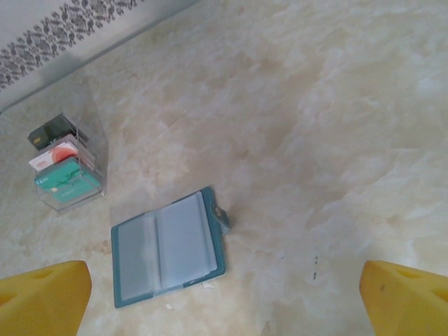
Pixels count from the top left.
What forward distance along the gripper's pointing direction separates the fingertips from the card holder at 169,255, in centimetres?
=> 18 centimetres.
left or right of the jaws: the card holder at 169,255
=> Left.
